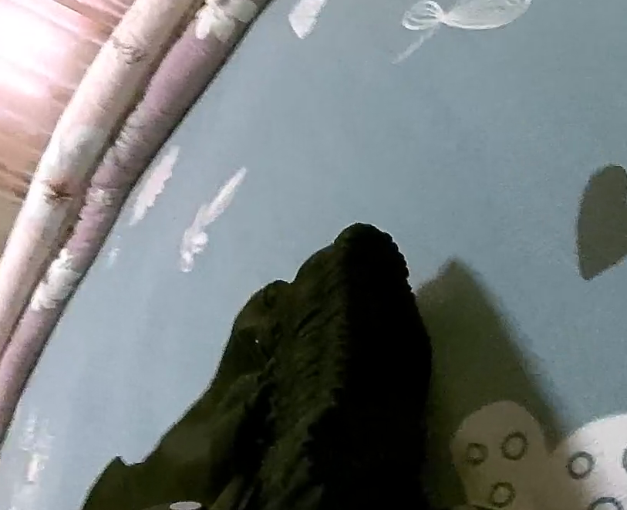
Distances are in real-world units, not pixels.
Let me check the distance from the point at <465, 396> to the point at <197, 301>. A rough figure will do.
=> 30 cm.
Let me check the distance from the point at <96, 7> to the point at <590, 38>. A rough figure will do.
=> 250 cm.
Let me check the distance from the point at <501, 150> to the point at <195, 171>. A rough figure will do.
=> 51 cm.
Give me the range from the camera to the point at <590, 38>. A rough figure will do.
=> 21 cm.
